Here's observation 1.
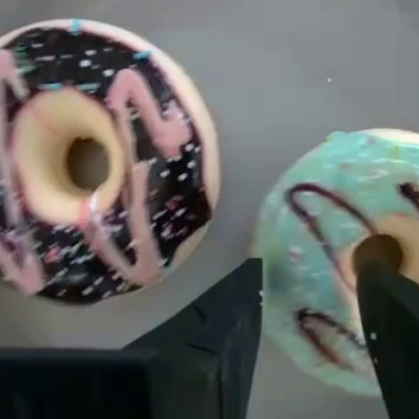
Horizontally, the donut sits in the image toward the left.
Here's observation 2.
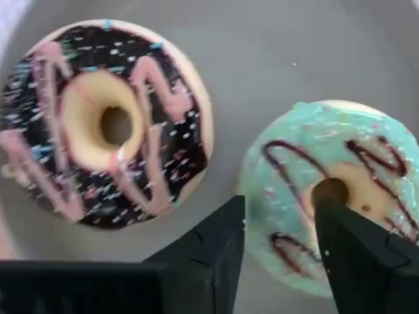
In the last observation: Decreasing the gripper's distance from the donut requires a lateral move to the left.
